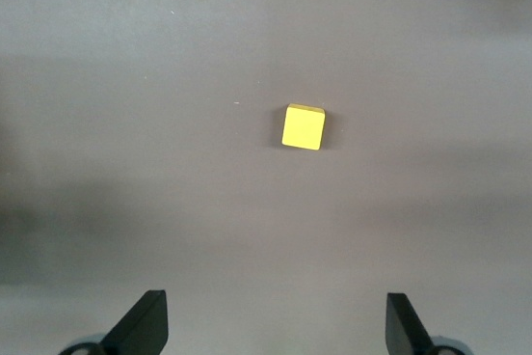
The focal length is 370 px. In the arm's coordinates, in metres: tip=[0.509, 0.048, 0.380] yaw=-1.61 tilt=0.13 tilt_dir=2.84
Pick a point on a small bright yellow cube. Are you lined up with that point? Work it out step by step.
Small bright yellow cube: pixel (304, 126)
Where the gripper would land: (303, 143)
Error right in the image ≈ 0.002 m
Error up in the image ≈ 0.031 m
Image right, in the arm's axes = (cos(yaw), sin(yaw)) = (cos(-1.61), sin(-1.61)) = (-0.039, -0.999)
Image up, in the arm's axes = (-sin(yaw), cos(yaw)) = (0.999, -0.039)
Move = error right × image right + error up × image up = 0.002 × (-0.039, -0.999) + 0.031 × (0.999, -0.039) = (0.031, -0.003) m
Goal = tip + move = (0.509, 0.048) + (0.031, -0.003) = (0.540, 0.045) m
Distance to move = √(0.031² + (-0.003)²) = 0.031 m
Lined up (within 0.02 m)? 0.031 ≥ 0.02, so no
